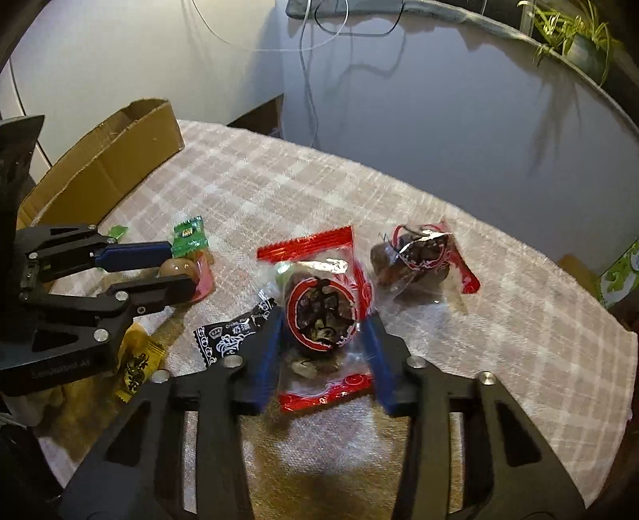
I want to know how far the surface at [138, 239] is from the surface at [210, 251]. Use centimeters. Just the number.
8.0
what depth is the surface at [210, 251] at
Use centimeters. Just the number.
15.9
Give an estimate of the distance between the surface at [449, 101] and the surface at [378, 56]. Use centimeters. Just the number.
19.0
